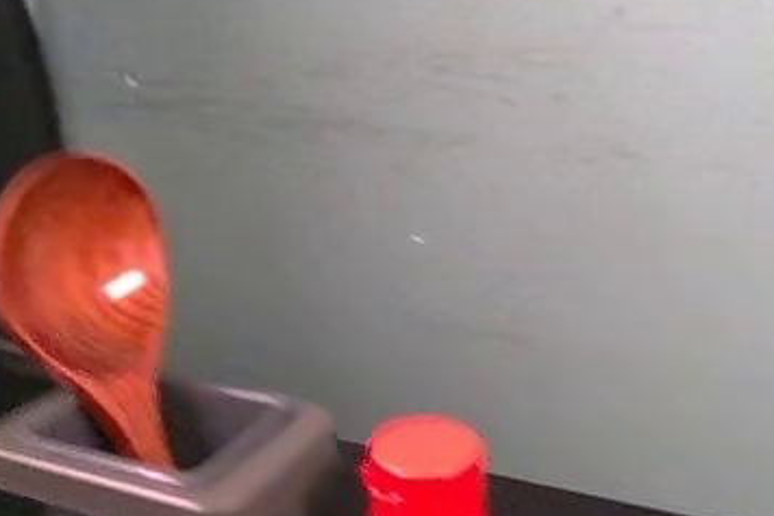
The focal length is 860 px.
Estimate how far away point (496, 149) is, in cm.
76.1
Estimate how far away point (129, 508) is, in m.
0.216
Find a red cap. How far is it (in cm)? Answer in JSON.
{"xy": [429, 462], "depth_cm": 20.7}
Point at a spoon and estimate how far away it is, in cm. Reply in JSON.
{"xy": [75, 281], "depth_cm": 25.7}
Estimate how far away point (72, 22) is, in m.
0.901
